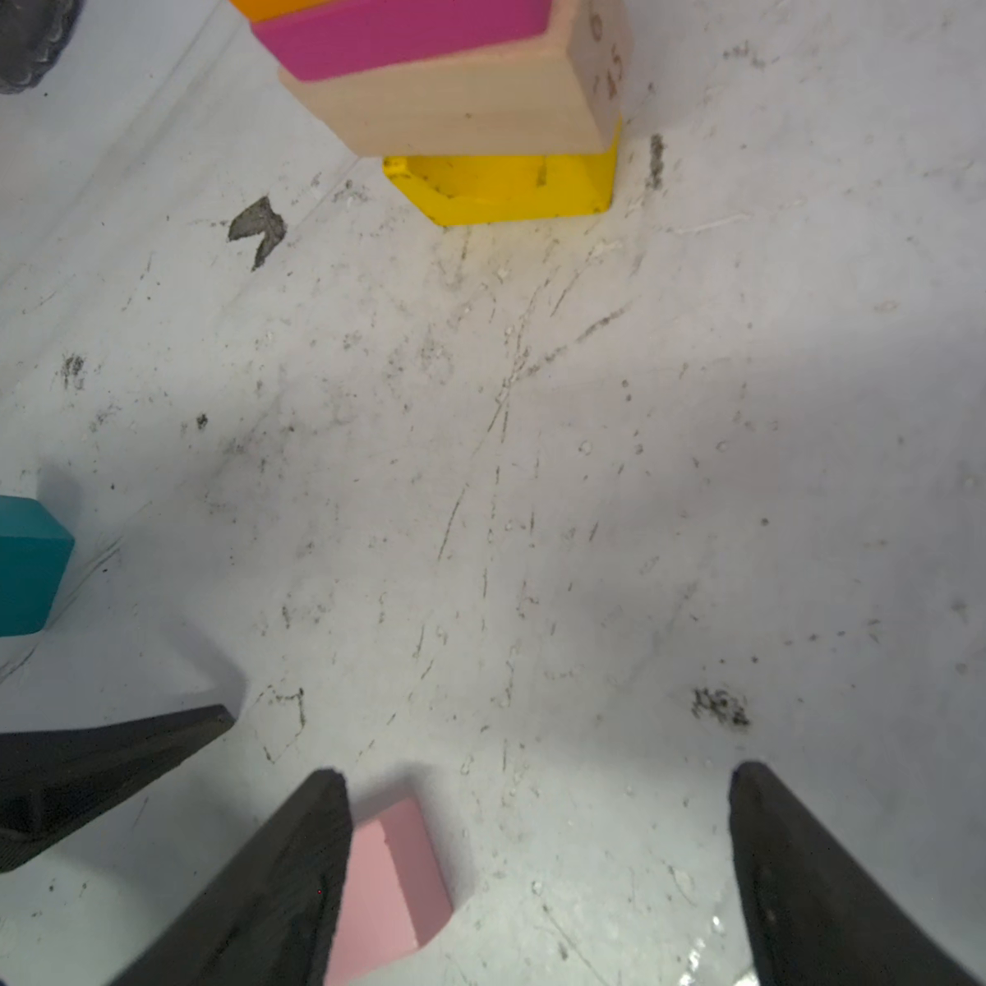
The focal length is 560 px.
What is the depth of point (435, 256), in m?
0.177
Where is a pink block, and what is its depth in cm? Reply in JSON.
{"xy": [347, 35], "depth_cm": 10.6}
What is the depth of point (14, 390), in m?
0.274
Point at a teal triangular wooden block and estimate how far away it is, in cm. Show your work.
Position in the image: (12, 545)
Endpoints: (11, 635), (12, 497)
Size in the image = sqrt((12 - 11)^2 + (635 - 497)^2) = 138 px
Real size: about 5.4 cm
Depth = focal length * real size / size in the image = 560 * 5.4 / 138 = 21.9 cm
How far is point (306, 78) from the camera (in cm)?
12.1
